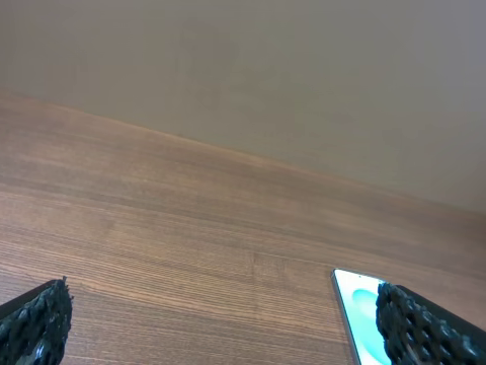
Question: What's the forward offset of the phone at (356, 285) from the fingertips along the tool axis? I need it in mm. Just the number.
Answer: 219

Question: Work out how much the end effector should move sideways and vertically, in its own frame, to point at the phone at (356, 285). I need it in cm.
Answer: right 14.7, then down 20.2

